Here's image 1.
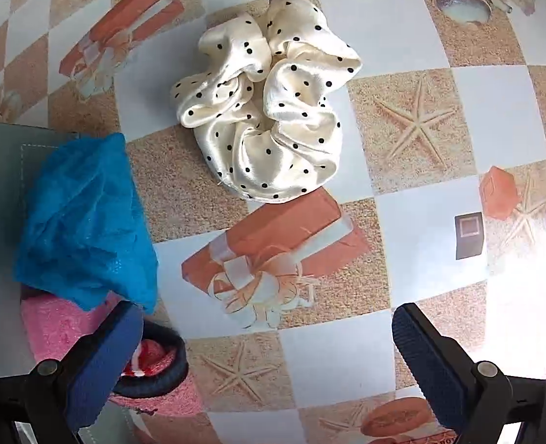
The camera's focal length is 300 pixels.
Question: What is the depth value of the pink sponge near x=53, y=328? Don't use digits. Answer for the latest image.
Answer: Four inches

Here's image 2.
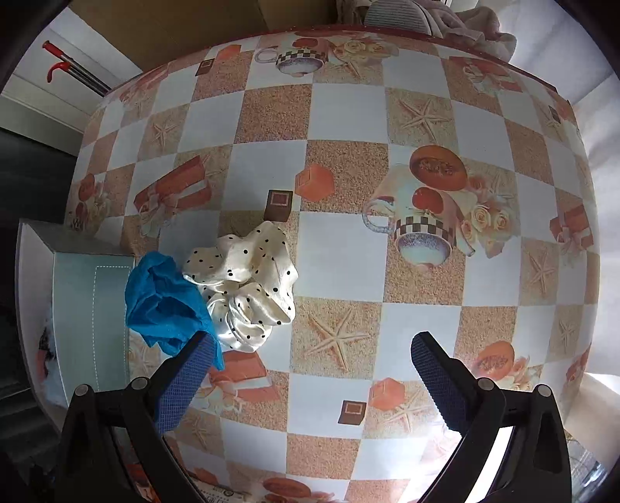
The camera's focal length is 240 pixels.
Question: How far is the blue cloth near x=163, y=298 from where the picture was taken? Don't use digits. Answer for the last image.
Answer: Five inches

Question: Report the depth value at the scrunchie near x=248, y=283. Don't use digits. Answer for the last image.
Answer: Six inches

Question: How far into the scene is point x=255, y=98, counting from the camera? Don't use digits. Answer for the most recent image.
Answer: Seven inches

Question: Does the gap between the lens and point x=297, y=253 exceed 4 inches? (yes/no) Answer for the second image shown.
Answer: Yes

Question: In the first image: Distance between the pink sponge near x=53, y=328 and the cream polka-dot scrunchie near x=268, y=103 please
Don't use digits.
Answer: Six inches

